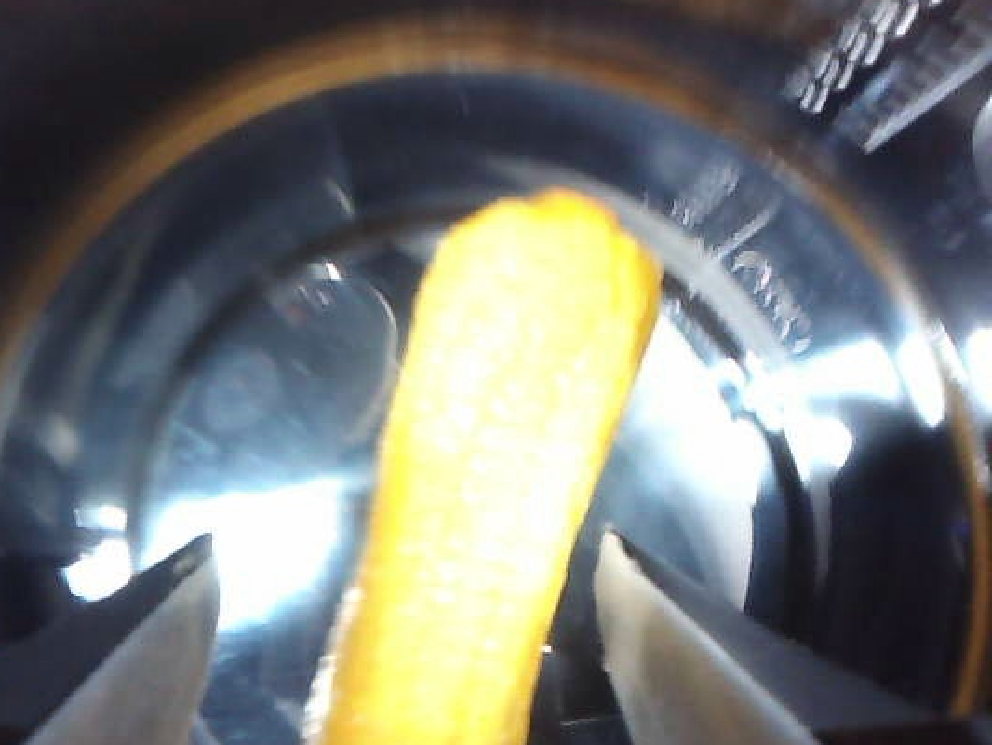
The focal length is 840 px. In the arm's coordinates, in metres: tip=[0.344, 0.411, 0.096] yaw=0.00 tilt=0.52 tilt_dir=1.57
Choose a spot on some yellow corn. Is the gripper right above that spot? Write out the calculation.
Yellow corn: pixel (518, 507)
Spot straight below the gripper: (410, 552)
Error right in the image ≈ 0.015 m
Error up in the image ≈ 0.007 m
Image right, in the arm's axes = (cos(yaw), sin(yaw)) = (cos(0.00), sin(0.00)) = (1.000, 0.000)
Image up, in the arm's axes = (-sin(yaw), cos(yaw)) = (0.000, 1.000)
Move = error right · image right + error up · image up = 0.015 · (1.000, 0.000) + 0.007 · (0.000, 1.000) = (0.015, 0.007) m
Target = tip + move = (0.344, 0.411) + (0.015, 0.007) = (0.359, 0.418) m
Length of the move = √(0.015² + 0.007²) = 0.017 m
Lined up (within 0.02 m)? 0.017 < 0.02, so yes
